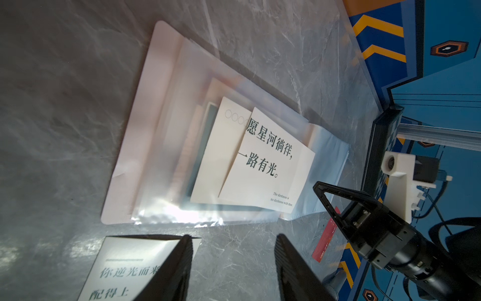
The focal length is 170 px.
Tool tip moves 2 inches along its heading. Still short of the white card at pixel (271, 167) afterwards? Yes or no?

Yes

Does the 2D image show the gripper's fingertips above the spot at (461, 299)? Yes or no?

Yes.

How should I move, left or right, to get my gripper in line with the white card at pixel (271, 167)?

The lateral correction needed for the white card at pixel (271, 167) is to the right.

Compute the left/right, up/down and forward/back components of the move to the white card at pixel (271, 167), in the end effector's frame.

Measured from the fingertips in the gripper's own frame, the white card at pixel (271, 167) lies 1.7 inches right, 1.0 inches down and 4.4 inches forward.

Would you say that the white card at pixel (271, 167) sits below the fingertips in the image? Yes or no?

No.

